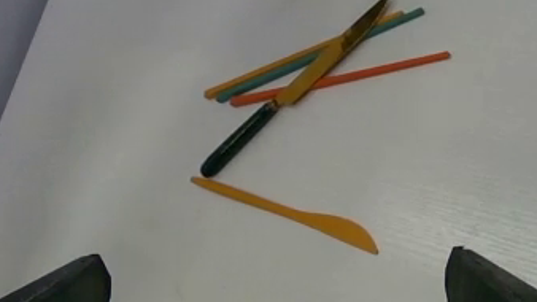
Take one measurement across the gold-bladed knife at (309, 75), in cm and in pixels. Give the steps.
Physical span ≈ 18.8 cm
Edges: (202, 174), (386, 6)
Apparent span = √((386 − 202)² + (174 − 6)²) = 249 px
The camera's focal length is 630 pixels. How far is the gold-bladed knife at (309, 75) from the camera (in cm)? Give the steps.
Distance from the camera = focal length × physical span ÷ apparent span = 630 × 18.8 ÷ 249 = 47.6 cm
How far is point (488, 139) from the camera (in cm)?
35.6
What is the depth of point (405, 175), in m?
0.384
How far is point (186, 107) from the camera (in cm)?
54.3
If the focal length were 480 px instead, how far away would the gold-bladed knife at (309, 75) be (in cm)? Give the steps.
Distance from the camera = focal length × physical span ÷ apparent span = 480 × 18.8 ÷ 249 = 36.2 cm
